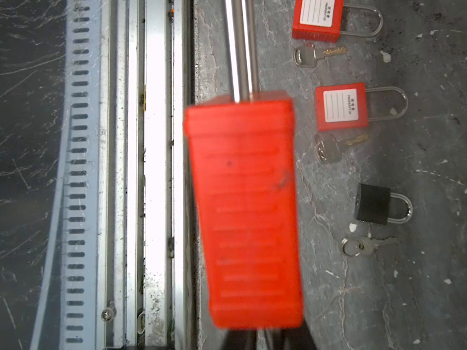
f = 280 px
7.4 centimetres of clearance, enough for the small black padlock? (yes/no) Yes
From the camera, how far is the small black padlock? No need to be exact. 26 centimetres
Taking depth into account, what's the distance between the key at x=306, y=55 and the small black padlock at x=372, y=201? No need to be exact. 15 centimetres
